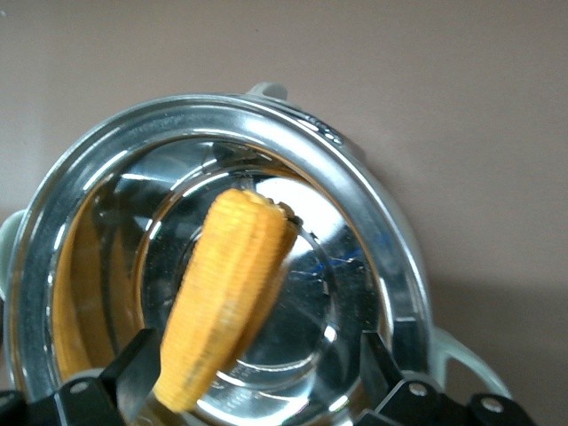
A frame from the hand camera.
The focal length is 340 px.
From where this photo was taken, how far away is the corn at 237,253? 18.4 cm
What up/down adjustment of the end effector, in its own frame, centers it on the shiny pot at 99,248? up by 3.1 cm
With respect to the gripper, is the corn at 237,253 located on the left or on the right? left
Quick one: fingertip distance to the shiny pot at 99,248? 13.2 cm
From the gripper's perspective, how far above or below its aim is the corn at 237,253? up by 3.6 cm
